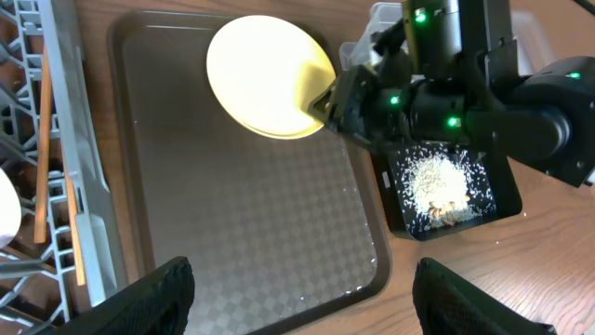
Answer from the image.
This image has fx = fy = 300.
- the yellow plate at [270, 66] approach-axis distance ahead of gripper: 37.2 cm
- the yellow plate at [270, 66] left/right of gripper: left
- Image-frame vertical shift to point the gripper at the yellow plate at [270, 66]: up
